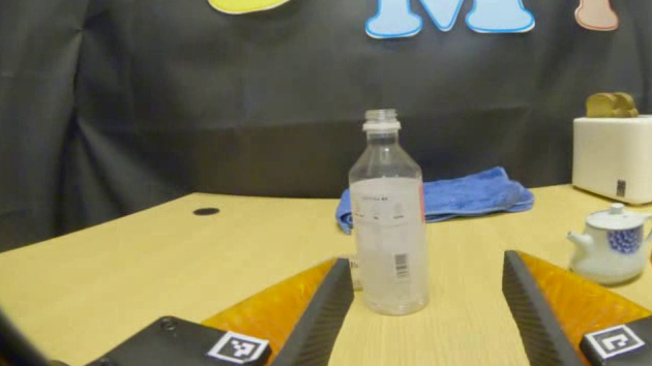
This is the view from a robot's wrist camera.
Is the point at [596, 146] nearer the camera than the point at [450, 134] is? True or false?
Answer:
True
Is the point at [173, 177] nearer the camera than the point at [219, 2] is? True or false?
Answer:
False
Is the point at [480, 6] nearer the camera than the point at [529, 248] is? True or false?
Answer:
False
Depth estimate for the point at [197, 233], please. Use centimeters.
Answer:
Around 58.0 cm
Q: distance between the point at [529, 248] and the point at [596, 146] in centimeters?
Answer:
Around 31.6 cm
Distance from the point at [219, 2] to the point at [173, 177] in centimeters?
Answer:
Around 54.6 cm
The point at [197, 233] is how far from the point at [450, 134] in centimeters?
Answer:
Around 55.8 cm
